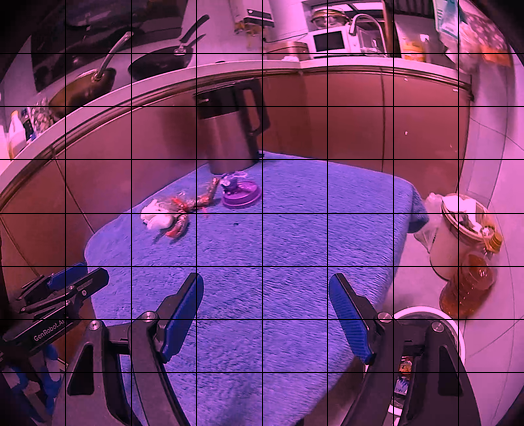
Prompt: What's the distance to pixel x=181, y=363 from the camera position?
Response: approximately 15.9 cm

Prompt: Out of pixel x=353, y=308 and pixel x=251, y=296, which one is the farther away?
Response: pixel x=251, y=296

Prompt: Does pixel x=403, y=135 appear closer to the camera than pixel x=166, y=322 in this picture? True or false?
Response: false

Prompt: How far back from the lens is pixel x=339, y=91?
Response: approximately 82.7 cm

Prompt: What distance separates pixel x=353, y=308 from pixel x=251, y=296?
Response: approximately 15.9 cm

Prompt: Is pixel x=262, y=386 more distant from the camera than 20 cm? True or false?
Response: false

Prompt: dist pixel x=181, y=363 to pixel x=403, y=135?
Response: approximately 110.4 cm

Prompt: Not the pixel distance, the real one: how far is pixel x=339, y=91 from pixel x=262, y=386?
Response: approximately 113.3 cm

